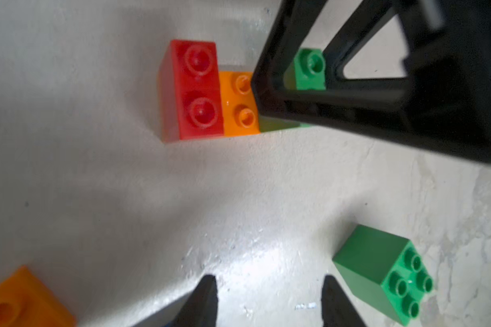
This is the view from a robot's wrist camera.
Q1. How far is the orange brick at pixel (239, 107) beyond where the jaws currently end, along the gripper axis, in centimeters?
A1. ~4.4 centimeters

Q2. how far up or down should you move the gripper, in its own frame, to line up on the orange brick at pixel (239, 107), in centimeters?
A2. 4.8 centimeters up

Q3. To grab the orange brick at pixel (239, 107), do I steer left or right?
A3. left

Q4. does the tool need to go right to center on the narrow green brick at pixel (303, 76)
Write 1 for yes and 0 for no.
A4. 1

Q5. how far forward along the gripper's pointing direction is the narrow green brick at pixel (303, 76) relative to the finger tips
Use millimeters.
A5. ~53 millimeters

